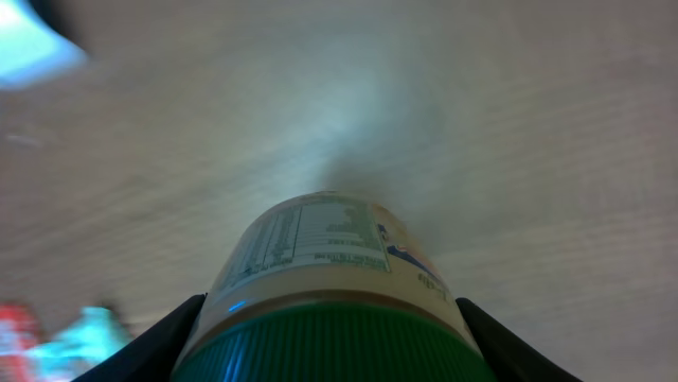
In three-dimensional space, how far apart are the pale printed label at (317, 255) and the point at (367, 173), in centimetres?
21.9 cm.

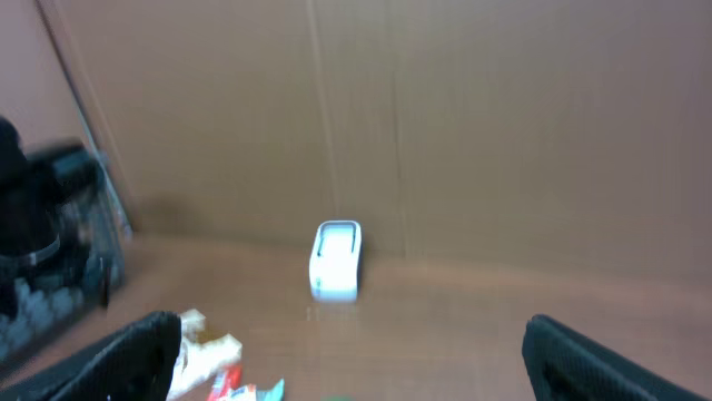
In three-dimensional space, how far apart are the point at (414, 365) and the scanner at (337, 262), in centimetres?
22.9 cm.

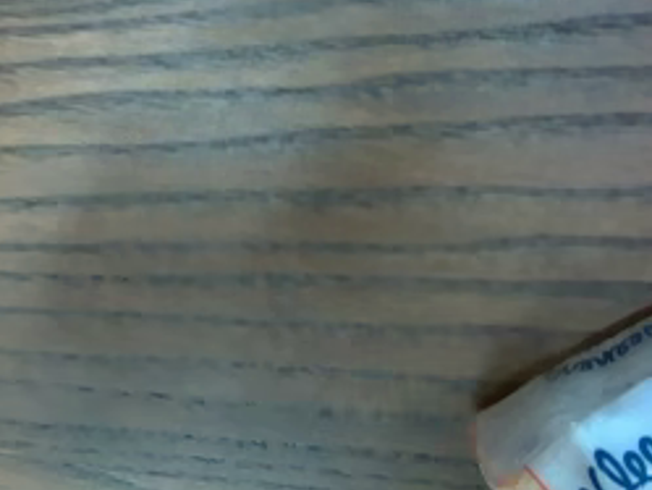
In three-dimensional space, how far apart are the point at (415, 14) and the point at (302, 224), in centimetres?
4.2 cm.

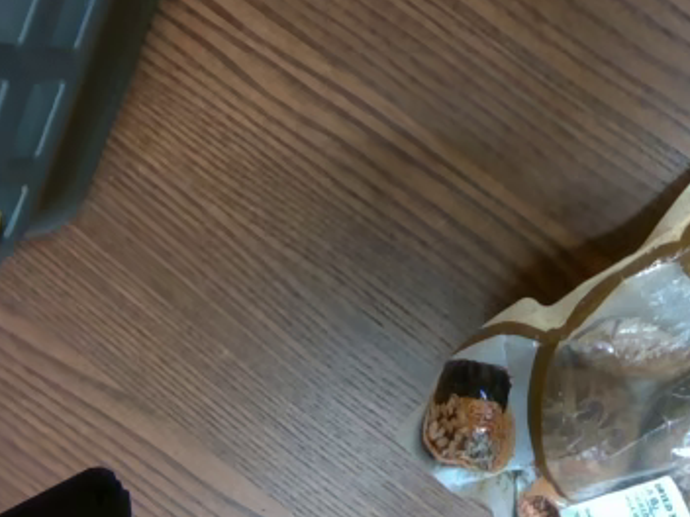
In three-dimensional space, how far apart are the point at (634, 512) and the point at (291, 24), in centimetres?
20.4 cm.

